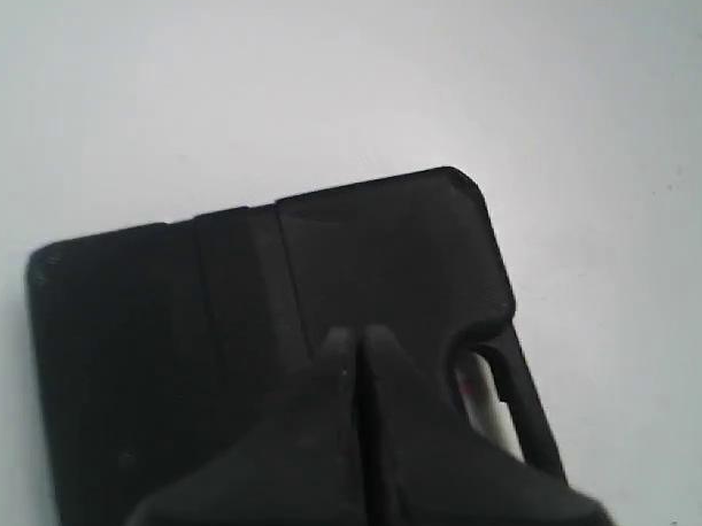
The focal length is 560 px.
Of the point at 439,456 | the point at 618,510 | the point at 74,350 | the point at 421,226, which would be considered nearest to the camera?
the point at 439,456

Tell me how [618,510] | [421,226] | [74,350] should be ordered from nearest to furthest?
[74,350] < [421,226] < [618,510]

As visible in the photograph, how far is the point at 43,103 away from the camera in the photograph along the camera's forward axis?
314 millimetres

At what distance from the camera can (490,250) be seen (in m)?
0.263

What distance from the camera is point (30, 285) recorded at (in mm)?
240

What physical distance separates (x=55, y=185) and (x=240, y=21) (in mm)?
142

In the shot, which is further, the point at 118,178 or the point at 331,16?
the point at 331,16

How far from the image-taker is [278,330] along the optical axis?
0.243 metres

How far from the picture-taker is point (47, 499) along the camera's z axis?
0.901ft

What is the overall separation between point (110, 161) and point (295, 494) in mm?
293

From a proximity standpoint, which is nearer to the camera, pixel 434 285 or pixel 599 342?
pixel 434 285

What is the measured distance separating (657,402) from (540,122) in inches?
6.76

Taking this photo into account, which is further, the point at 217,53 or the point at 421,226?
the point at 217,53

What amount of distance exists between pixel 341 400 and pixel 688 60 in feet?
1.264

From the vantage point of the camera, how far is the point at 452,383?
0.818 feet

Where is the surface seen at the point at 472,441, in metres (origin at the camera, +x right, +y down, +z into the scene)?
(0.016, 0.023, 0.075)

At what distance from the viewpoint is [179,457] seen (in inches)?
9.03

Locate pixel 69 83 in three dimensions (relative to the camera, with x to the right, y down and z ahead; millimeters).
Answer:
(-158, -101, 318)

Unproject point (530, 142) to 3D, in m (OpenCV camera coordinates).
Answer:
(0.108, -0.072, 0.339)

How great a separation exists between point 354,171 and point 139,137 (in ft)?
0.398

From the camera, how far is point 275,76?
332 millimetres

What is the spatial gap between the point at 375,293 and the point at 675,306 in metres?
0.188

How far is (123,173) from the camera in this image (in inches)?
12.21
